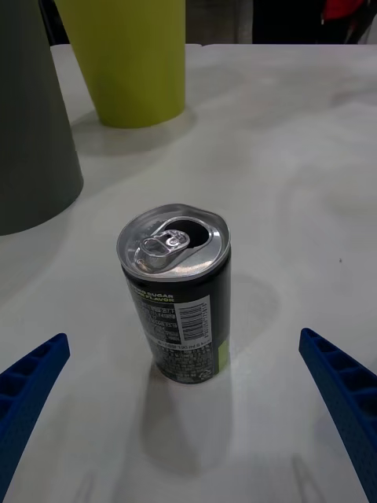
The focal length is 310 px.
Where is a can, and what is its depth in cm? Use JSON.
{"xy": [177, 273], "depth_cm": 13.0}
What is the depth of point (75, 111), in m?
0.58
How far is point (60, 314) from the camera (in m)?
0.25
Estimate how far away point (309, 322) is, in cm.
22.4
